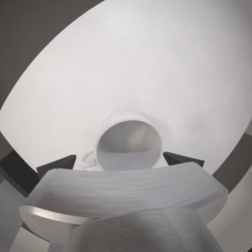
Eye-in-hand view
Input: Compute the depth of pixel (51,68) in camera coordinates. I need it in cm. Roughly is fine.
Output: 17 centimeters
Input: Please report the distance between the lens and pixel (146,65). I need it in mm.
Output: 192 millimeters
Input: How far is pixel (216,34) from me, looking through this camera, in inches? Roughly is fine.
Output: 7 inches
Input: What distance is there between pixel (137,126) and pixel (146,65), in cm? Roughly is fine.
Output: 11 centimeters
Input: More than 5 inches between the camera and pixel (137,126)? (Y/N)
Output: Y
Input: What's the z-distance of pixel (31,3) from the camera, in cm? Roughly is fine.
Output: 56 centimeters
